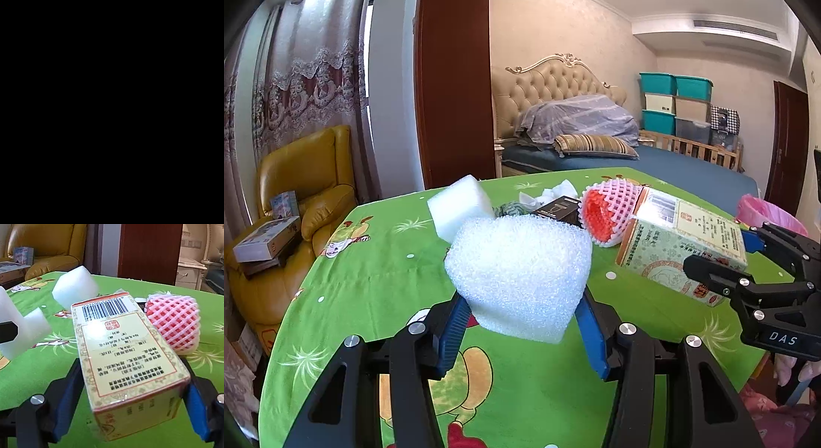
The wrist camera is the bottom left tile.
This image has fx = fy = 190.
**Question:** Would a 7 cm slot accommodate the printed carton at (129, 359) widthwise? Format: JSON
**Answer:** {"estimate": true}

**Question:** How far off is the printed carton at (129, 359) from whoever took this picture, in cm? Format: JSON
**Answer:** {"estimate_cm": 10.0}

